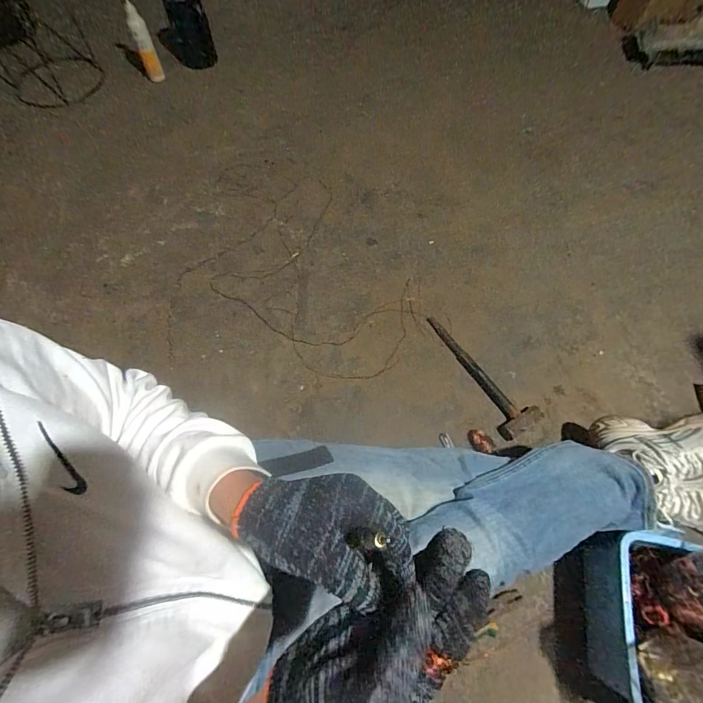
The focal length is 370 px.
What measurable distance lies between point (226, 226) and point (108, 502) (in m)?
1.061

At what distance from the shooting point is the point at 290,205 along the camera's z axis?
1173mm

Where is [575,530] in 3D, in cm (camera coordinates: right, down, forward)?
(34.9, 27.8, 57.3)

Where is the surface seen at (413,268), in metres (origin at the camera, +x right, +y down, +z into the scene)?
(0.181, -0.244, 1.078)

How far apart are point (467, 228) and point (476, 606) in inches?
43.60

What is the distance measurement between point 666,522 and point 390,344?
0.635 metres

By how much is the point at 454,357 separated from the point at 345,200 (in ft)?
2.036

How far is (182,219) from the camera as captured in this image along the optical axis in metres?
1.164

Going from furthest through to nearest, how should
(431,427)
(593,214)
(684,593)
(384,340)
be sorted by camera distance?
(593,214) → (384,340) → (431,427) → (684,593)

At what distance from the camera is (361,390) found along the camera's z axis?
0.909m

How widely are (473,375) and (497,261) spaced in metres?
0.393

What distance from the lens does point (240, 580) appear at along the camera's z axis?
34.2 centimetres

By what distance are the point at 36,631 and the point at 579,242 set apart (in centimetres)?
132.9

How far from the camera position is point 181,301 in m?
1.033

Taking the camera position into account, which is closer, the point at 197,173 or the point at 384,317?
the point at 384,317

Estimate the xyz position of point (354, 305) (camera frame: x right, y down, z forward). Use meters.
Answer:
(0.007, -0.129, 1.031)

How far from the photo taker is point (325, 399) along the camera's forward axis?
0.904 metres

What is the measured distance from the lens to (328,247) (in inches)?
44.13

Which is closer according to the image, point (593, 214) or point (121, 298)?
point (121, 298)

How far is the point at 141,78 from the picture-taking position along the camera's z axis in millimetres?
1444

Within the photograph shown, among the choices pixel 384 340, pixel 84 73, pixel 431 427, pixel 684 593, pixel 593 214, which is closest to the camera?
pixel 684 593

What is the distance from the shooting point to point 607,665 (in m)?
0.619

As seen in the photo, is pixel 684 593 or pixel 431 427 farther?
pixel 431 427
